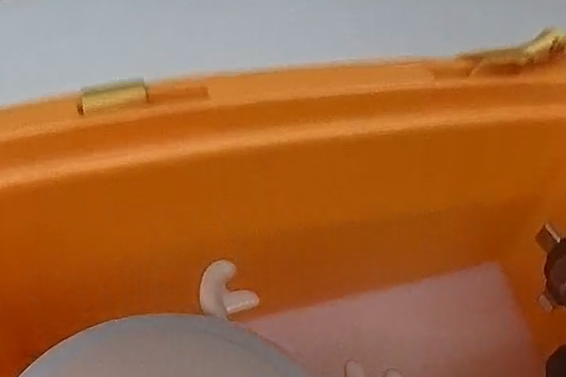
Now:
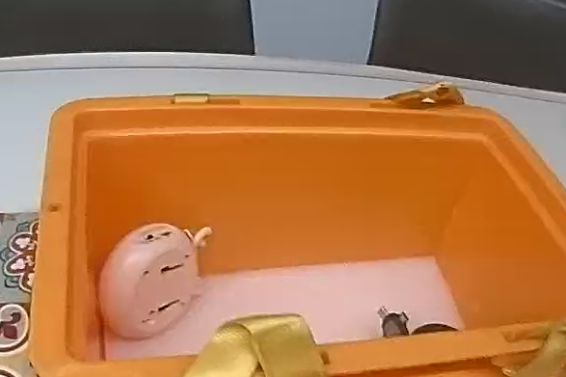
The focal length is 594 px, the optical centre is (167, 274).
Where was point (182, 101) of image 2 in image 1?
[96, 106]
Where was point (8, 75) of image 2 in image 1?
out of view
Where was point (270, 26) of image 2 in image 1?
out of view
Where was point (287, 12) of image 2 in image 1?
out of view
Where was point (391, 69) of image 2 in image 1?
out of view
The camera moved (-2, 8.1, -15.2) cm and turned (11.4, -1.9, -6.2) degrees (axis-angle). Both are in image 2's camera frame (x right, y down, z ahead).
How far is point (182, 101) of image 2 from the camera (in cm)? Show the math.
Same point in image 1: (96, 106)
Lens distortion: small
With the camera's turn undone = (96, 106) rotated by (-11.4, 1.9, 6.2) degrees = (130, 223)
Disparity in y = 223 − 101 = 122 px
Pixels from centre = 223 − 274 = -51 px
Depth = (focal length × move down − pixels from centre × move ahead) ÷ disparity = (594 × 8.1 − (-51) × (-15.2)) ÷ 122 = (4811.4 − 775.2) ÷ 122 = 4036.2 ÷ 122 = 33.1 cm
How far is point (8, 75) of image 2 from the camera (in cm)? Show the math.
Same point in image 1: out of view, so can't triangulate
Depth by eye ≈ 64.9 cm
